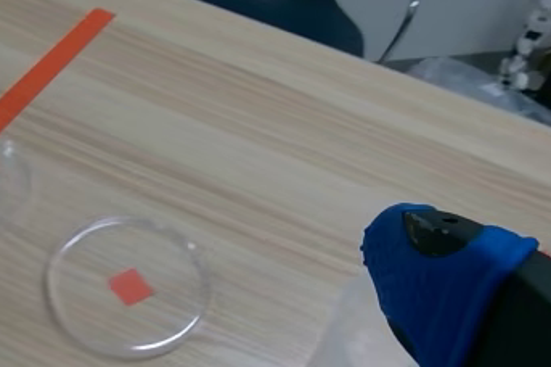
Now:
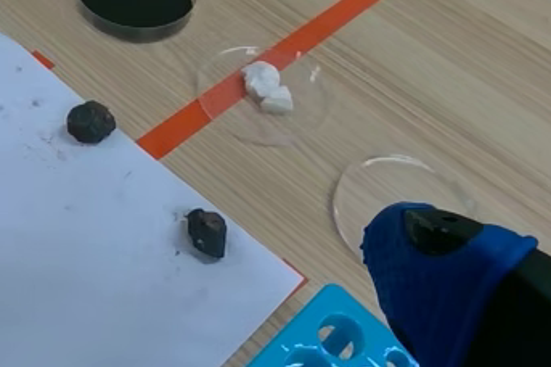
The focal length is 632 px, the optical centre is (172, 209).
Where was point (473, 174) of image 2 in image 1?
[192, 217]
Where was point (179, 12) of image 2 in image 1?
out of view
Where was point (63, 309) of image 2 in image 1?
out of view
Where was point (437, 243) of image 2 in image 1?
on the gripper
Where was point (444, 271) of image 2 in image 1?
on the gripper
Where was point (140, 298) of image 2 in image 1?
out of view
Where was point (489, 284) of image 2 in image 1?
on the gripper
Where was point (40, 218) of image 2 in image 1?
out of view
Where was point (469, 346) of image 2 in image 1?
on the gripper
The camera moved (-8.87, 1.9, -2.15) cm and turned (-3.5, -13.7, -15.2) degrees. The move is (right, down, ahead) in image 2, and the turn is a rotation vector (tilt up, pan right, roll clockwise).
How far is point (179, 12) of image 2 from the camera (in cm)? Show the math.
Match in image 1: out of view, so can't triangulate
Depth: about 46.1 cm
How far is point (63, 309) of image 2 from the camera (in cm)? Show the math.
Match in image 1: out of view, so can't triangulate
Depth: about 32.4 cm
